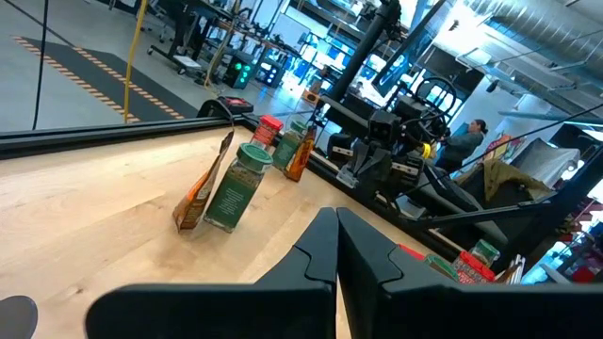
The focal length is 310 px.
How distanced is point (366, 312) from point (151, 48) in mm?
4354

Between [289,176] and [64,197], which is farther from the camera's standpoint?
[289,176]

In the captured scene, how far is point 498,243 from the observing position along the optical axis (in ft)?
2.47

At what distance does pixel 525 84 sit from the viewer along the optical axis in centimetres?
416.4

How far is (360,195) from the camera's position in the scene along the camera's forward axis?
756 mm

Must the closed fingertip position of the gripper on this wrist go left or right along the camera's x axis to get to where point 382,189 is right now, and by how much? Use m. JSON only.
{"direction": "right", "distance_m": 0.176}

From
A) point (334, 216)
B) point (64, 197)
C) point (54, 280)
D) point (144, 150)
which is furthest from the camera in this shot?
point (144, 150)

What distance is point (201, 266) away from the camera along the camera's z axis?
0.31 metres

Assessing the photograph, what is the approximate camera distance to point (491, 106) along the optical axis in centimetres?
446.7

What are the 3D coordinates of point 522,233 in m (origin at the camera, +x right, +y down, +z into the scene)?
(0.499, 0.138, 0.689)

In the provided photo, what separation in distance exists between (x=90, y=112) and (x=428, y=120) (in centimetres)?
216.1

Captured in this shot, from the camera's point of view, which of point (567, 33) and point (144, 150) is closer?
point (144, 150)

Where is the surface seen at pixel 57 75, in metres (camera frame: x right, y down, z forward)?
(-1.749, -0.685, 2.136)

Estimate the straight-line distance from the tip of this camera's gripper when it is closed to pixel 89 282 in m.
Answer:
0.22

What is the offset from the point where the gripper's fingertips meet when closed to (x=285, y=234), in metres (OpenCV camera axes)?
(-0.036, 0.070, 0.331)

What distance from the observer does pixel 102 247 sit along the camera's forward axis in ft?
0.87

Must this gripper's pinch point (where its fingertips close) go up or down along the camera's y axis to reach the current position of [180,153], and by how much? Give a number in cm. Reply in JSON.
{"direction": "up", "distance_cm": 4.8}

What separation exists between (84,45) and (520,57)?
5129 millimetres

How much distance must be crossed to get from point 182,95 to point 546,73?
4589 millimetres

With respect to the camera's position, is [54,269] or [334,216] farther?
[54,269]

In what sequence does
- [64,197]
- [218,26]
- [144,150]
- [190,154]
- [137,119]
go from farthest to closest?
[218,26] → [137,119] → [190,154] → [144,150] → [64,197]

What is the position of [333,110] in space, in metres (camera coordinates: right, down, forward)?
(0.109, -0.232, 1.144)

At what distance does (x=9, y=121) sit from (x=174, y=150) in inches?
65.61

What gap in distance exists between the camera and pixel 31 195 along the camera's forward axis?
0.27 metres

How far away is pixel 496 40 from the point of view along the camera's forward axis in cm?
412.3

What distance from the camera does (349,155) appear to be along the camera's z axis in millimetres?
611

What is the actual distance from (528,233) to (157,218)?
0.76 metres
